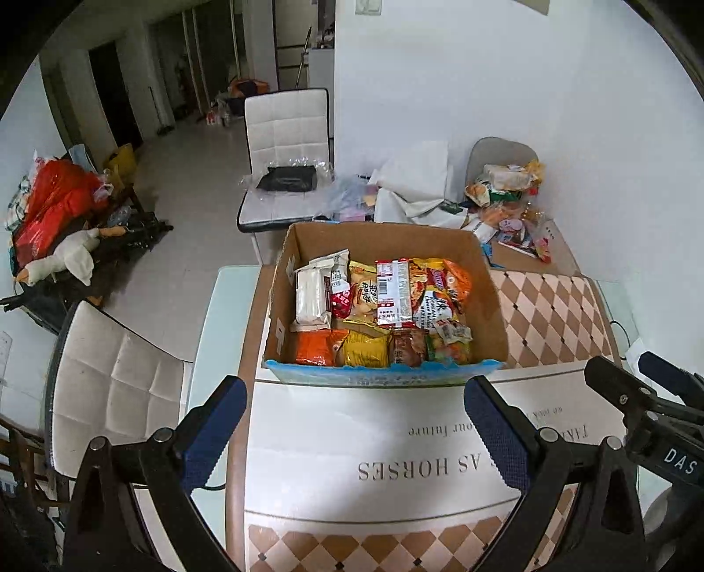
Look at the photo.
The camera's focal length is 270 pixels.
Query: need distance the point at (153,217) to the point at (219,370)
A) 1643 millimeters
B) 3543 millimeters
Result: A) 1643 millimeters
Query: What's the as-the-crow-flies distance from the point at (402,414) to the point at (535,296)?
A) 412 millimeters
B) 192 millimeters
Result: A) 412 millimeters
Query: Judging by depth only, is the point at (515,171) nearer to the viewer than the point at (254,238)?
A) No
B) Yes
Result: B) Yes
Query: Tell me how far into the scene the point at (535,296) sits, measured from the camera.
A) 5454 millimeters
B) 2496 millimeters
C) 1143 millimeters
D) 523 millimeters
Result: D) 523 millimeters
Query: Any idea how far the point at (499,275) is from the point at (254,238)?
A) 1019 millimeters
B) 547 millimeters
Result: A) 1019 millimeters
